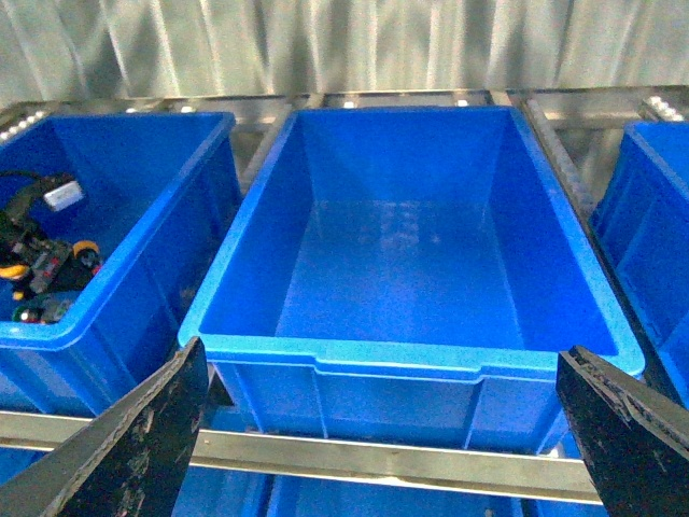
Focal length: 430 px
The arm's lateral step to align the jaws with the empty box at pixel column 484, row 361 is 9.2 cm to the right.
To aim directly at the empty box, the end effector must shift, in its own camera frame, down.
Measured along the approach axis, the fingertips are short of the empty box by 15.5 cm.
